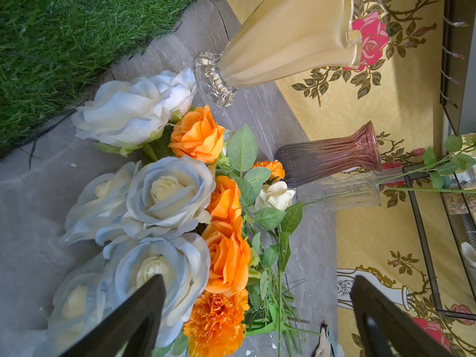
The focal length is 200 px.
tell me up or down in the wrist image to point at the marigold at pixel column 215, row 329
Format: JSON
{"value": "down"}
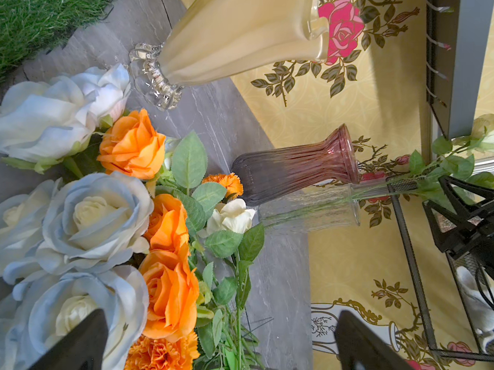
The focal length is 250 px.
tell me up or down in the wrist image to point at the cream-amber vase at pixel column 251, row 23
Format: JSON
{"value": "up"}
